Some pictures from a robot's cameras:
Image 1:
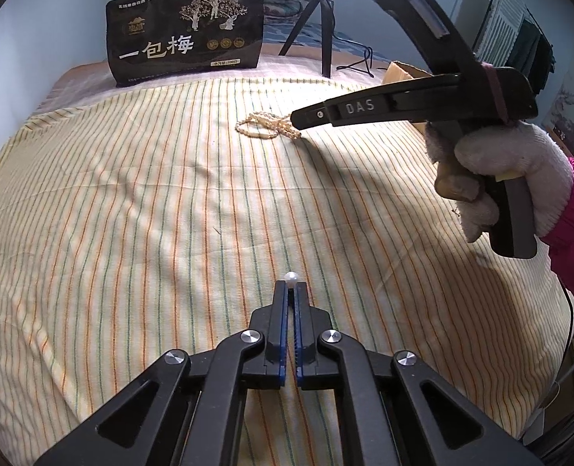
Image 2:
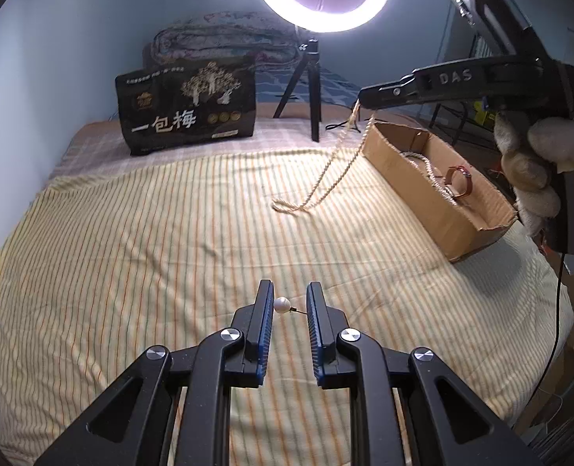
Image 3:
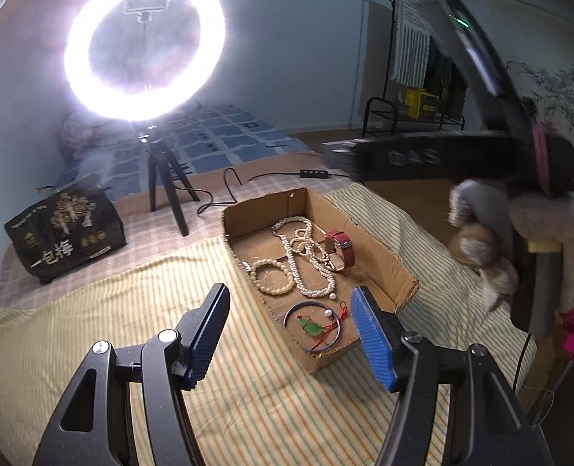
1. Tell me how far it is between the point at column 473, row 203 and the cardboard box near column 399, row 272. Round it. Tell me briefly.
Somewhere around 20 centimeters.
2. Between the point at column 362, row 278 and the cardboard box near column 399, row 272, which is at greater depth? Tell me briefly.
The point at column 362, row 278, by depth.
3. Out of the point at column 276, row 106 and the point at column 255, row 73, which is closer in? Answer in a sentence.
The point at column 255, row 73 is the nearer one.
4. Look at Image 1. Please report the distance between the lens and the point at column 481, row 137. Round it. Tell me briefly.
9 centimeters from the camera.
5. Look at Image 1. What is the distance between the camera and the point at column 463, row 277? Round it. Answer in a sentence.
Its depth is about 15 centimeters.
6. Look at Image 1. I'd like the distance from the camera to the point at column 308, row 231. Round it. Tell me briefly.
About 15 centimeters from the camera.
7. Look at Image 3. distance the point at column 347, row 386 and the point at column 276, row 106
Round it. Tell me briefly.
Around 189 centimeters.
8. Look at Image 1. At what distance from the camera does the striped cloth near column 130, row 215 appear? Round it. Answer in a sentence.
Its depth is about 14 centimeters.
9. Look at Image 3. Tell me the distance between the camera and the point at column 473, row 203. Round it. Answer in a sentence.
The camera is 12 centimeters from the point at column 473, row 203.
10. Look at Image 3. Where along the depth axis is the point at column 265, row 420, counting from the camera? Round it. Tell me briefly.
Roughly 20 centimeters from the viewpoint.
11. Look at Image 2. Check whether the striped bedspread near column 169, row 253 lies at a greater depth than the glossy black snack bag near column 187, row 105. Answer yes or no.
No.
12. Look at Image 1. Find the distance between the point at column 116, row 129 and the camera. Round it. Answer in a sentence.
It's roughly 18 centimeters from the lens.
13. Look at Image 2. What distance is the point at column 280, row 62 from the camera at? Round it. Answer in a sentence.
It's 98 centimeters away.
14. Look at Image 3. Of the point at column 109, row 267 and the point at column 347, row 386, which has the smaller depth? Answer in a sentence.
Pretty sure it's the point at column 347, row 386.
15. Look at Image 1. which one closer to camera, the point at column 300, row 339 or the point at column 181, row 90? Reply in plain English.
The point at column 300, row 339, by the look of it.
